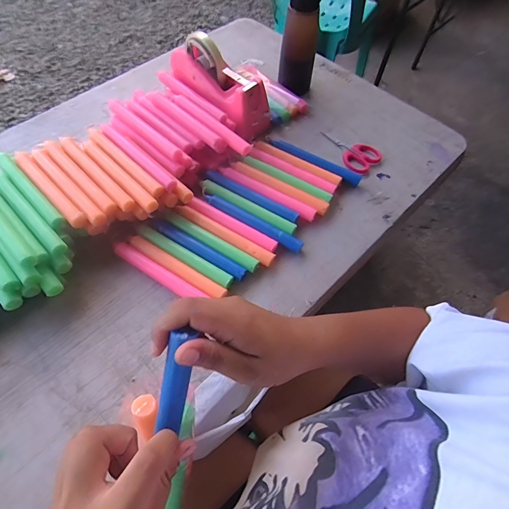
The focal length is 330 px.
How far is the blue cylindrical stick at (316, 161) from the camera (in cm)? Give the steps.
Opposite edges: (270, 139), (359, 182)
Actual size across the view: about 16.1 cm
Apparent size = sqrt((359 - 270)^2 + (182 - 139)^2) = 99 px
Depth = focal length * actual size / apparent size = 330 * 16.1 / 99 = 53.7 cm
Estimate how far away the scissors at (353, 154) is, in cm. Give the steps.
Opposite edges: (322, 135), (380, 152)
Actual size across the view: about 10.3 cm
Apparent size = sqrt((380 - 322)^2 + (152 - 135)^2) = 60 px
Depth = focal length * actual size / apparent size = 330 * 10.3 / 60 = 56.7 cm
